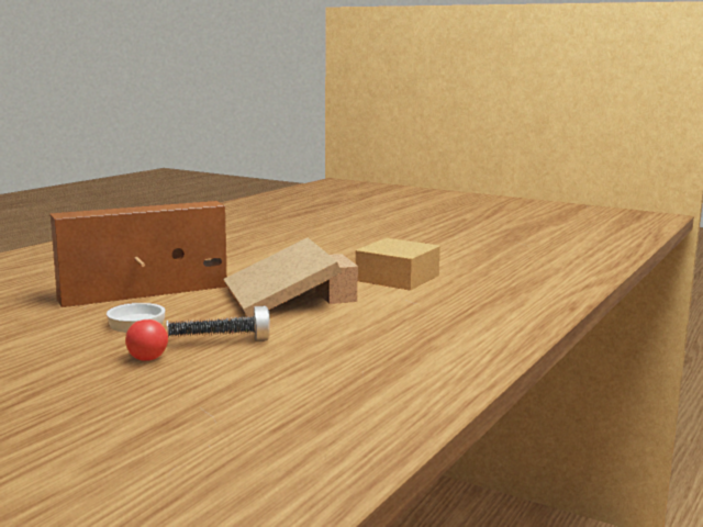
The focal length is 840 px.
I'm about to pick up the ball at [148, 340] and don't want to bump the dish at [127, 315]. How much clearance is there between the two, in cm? ~6.4cm
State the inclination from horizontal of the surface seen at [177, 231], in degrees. ~90 degrees
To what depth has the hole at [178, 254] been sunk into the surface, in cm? ~0.9cm
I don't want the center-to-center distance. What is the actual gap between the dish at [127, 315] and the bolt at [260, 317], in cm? ~4.7cm
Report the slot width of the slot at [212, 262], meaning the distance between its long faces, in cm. ~1.1cm
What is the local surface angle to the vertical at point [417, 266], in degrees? ~0 degrees
